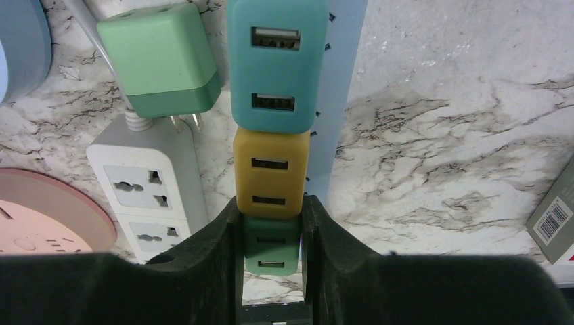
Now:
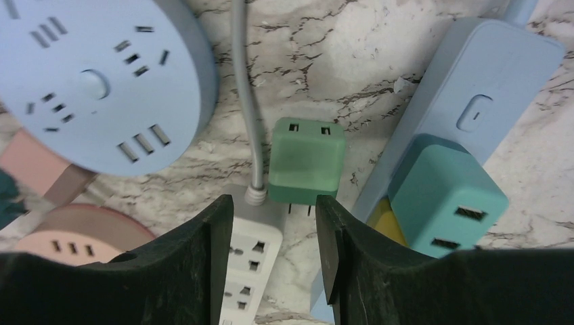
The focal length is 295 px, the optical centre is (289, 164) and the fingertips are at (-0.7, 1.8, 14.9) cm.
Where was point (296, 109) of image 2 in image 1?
out of view
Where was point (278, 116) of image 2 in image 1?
[121, 11]
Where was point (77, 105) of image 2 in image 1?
out of view
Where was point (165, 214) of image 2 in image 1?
[77, 164]
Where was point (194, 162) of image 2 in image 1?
[69, 95]
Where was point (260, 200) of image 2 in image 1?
[142, 123]
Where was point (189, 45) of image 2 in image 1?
out of view
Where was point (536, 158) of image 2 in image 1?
out of view
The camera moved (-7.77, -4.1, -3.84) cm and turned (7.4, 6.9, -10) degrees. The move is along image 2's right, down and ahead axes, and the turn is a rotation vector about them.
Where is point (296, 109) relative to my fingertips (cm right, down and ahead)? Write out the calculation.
In image 1: out of view, so can't triangulate
Estimated depth: about 17.4 cm
Right of the camera = (x - centre x) * depth / focal length = (296 - 289) * 17.4 / 295 = 0.4 cm
Down from the camera = (y - centre y) * depth / focal length = (109 - 164) * 17.4 / 295 = -3.2 cm
From the fingertips = (right, down, depth) - fingertips = (0.4, -3.2, 17.4) - (-0.7, 1.8, 14.9) = (1.1, -5.0, 2.5) cm
Between the fingers? no
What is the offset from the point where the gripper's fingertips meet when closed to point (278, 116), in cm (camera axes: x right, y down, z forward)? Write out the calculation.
In image 1: (121, 11)
Lens distortion: small
With the camera's turn undone = (121, 11) rotated by (-7.4, -6.9, 10) degrees = (111, 18)
Parallax in x = 111 - 278 = -167 px
Pixels from centre = 111 - 289 = -178 px
Depth = (focal length * move right - pixels from centre * move ahead) / parallax = (295 * (-7.77) - (-178) * (-3.84)) / (-167) = (-2292.15 - 683.52) / (-167) = -2975.67 / (-167) = 17.8 cm
Right of the camera = (x - centre x) * depth / focal length = (278 - 289) * 17.8 / 295 = -0.7 cm
Down from the camera = (y - centre y) * depth / focal length = (116 - 164) * 17.8 / 295 = -2.9 cm
From the fingertips = (right, down, depth) - fingertips = (-0.7, -2.9, 17.8) - (-0.7, 1.8, 14.9) = (0.0, -4.7, 2.9) cm
Between the fingers? no
